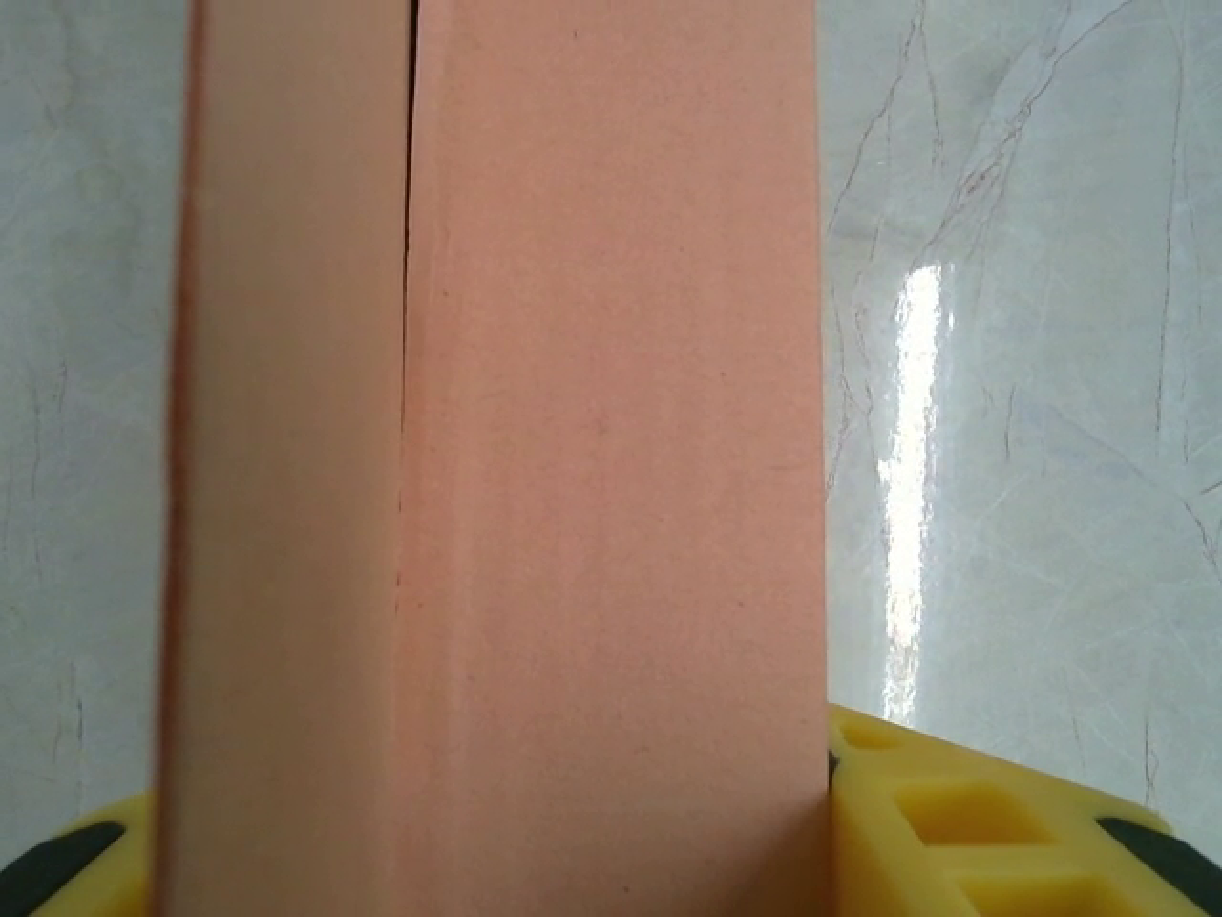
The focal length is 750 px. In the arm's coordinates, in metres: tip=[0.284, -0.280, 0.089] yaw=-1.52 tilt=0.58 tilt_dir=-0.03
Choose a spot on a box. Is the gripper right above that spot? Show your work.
Box: pixel (573, 478)
Spot straight below the gripper: (606, 744)
Gap right in the image ≈ -0.004 m
Gap up in the image ≈ 0.030 m
Image right, in the arm's axes = (cos(yaw), sin(yaw)) = (cos(-1.52), sin(-1.52)) = (0.051, -0.999)
Image up, in the arm's axes = (-sin(yaw), cos(yaw)) = (0.999, 0.051)
Move = gap right * image right + gap up * image up = -0.004 * (0.051, -0.999) + 0.030 * (0.999, 0.051) = (0.030, 0.006) m
Goal = tip + move = (0.284, -0.280) + (0.030, 0.006) = (0.314, -0.274) m
Length of the move = sqrt(0.030^2 + 0.006^2) = 0.031 m
Lined up (within 0.02 m)? 0.031 >= 0.02, so no
